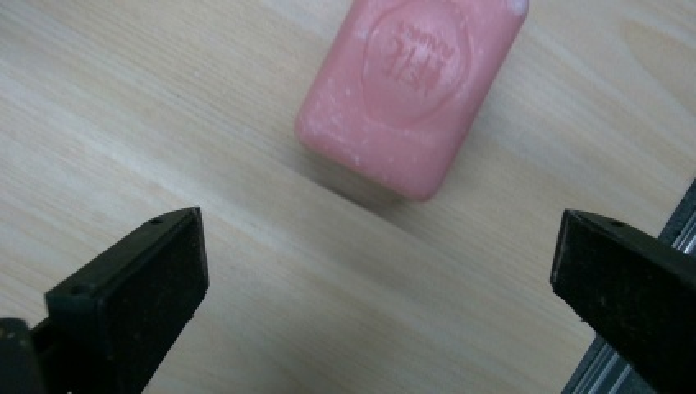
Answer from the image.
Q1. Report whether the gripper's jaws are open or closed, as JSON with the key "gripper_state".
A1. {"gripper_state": "open"}

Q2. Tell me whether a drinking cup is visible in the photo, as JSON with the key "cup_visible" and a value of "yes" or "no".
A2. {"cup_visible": "no"}

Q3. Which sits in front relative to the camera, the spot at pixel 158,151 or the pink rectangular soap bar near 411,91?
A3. The pink rectangular soap bar near 411,91

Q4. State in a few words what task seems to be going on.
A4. picking up a bar of soap

